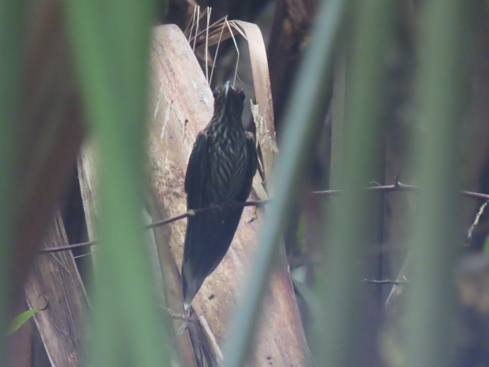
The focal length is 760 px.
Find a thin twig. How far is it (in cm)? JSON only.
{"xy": [386, 281], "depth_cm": 35.4}
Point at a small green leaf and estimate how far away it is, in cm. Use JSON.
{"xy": [21, 319], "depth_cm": 34.2}
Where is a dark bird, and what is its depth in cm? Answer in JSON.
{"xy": [216, 187], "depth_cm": 40.7}
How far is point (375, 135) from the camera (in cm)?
17.7
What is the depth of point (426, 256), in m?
0.174
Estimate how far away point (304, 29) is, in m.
0.469
